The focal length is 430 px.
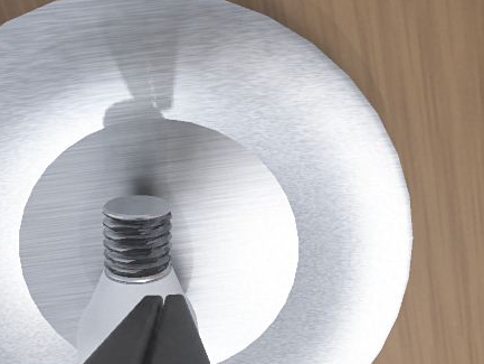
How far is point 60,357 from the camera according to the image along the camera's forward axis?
0.640 ft

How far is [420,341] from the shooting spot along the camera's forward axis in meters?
0.219

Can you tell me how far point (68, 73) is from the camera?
0.520 ft

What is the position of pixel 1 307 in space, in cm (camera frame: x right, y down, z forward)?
(-10.6, 5.6, 18.4)

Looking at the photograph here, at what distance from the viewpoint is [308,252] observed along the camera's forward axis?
194mm

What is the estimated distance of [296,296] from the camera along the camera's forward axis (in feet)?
0.656

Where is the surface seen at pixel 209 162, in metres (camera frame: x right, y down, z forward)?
(-0.014, -0.008, 0.180)

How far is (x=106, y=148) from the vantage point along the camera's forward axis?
17.5 cm

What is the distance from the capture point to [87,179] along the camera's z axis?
0.177 m

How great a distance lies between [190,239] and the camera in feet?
0.619
